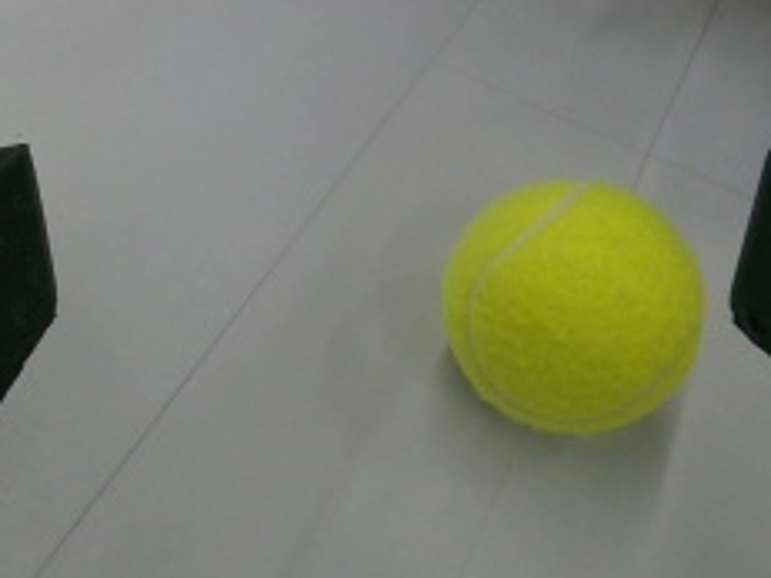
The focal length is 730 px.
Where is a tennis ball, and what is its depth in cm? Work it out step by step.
Location: (569, 292)
Edge pixels: (445, 307), (702, 307)
Apparent size = 702 - 445 = 257 px
Real size ≈ 6.3 cm
Distance from the camera = focal length × real size / apparent size = 730 × 6.3 / 257 = 17.9 cm
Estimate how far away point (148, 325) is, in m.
0.221
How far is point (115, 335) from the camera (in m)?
0.219
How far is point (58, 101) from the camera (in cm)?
27.3
